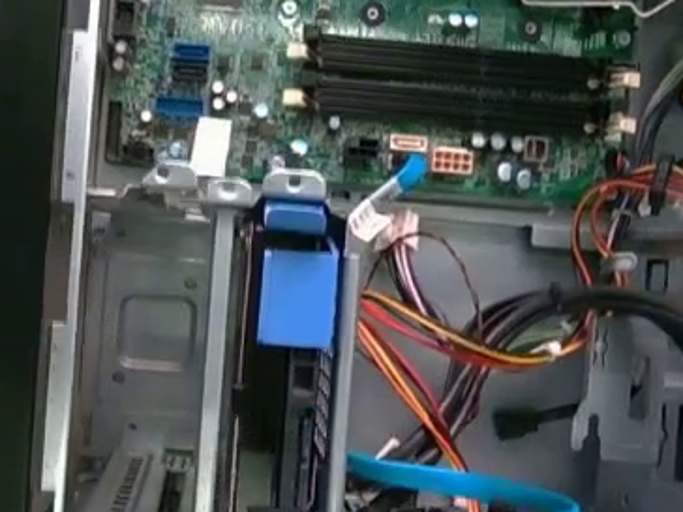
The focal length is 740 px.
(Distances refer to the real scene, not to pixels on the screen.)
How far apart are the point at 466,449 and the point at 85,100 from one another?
26.7 centimetres

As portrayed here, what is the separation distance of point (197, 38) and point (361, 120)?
0.277 feet

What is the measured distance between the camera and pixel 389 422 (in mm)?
366

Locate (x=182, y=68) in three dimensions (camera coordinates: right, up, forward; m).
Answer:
(-0.072, 0.085, 0.330)

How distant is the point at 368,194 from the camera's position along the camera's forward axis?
0.357 metres

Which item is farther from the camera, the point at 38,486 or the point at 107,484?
the point at 107,484

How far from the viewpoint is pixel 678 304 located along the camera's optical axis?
0.296m

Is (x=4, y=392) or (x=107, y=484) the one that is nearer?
(x=4, y=392)

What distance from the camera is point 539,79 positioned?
0.356 metres

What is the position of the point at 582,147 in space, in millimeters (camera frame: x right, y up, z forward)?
(112, 51, 367)

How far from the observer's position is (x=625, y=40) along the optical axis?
366 millimetres

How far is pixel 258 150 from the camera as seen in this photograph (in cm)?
34.2

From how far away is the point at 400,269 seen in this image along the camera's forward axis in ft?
1.123

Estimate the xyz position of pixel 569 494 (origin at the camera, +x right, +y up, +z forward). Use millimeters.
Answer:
(112, -118, 385)

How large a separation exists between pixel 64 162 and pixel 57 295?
3.5cm

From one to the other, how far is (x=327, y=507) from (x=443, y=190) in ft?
0.603

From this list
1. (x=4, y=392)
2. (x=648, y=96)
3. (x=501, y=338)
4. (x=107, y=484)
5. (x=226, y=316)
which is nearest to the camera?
(x=4, y=392)

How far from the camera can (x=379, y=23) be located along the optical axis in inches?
13.75

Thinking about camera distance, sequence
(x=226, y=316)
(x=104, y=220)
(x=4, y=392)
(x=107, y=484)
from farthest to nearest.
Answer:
(x=104, y=220)
(x=107, y=484)
(x=226, y=316)
(x=4, y=392)

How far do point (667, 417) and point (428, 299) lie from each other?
0.419 feet

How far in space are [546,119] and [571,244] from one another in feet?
0.193

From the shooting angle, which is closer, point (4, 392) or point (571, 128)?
point (4, 392)

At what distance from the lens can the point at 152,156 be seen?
33.2 cm
